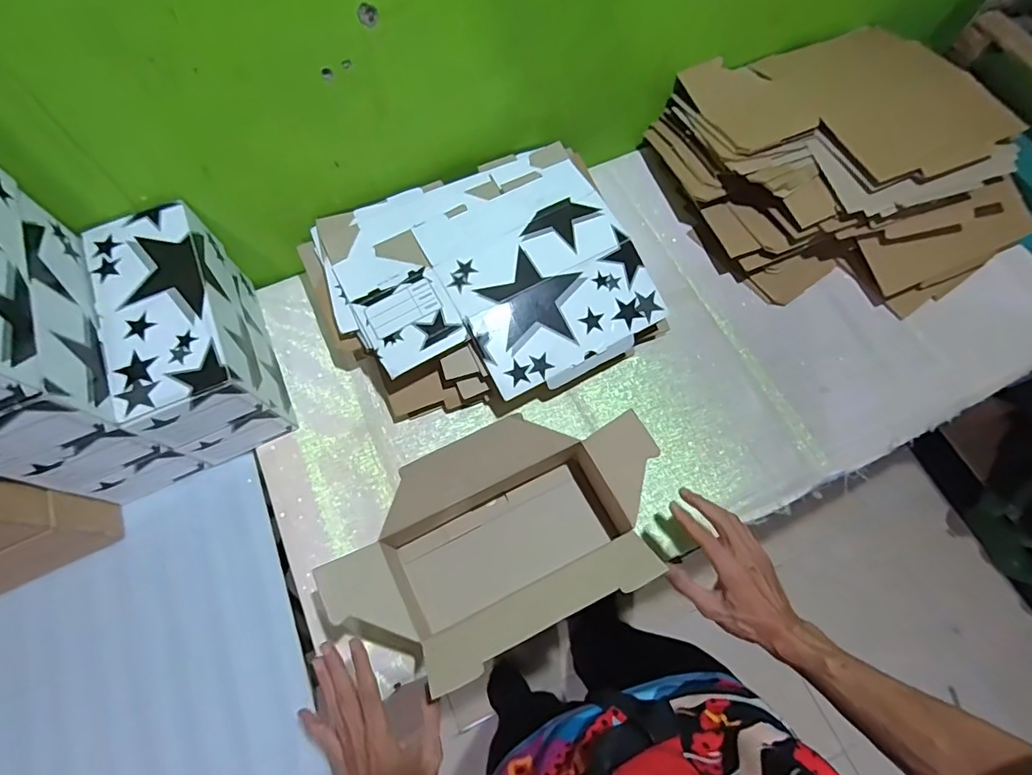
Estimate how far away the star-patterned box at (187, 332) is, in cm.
62.8
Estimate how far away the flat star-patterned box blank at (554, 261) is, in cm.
70.5
